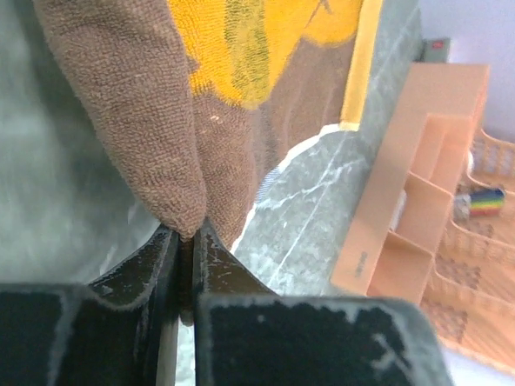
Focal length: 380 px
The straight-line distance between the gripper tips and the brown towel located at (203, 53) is 8 cm.
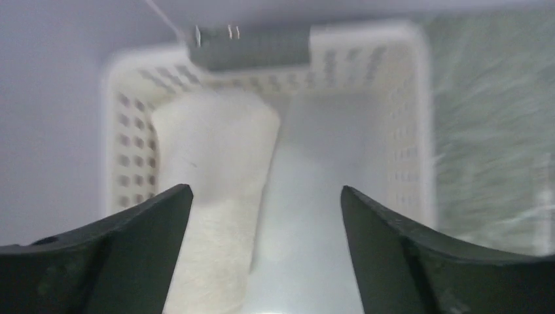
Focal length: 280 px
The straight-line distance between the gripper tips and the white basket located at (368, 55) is 11 cm.
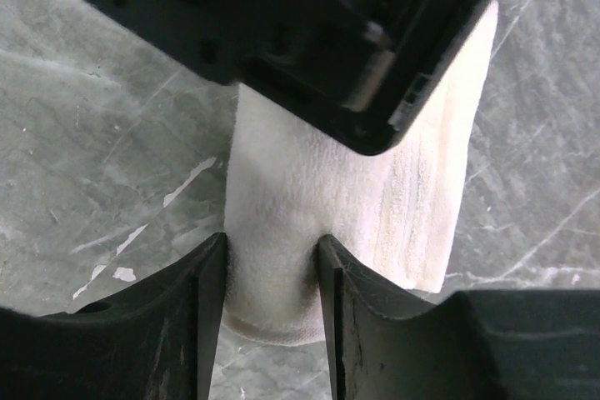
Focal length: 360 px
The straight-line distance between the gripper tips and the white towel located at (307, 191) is 3 cm.
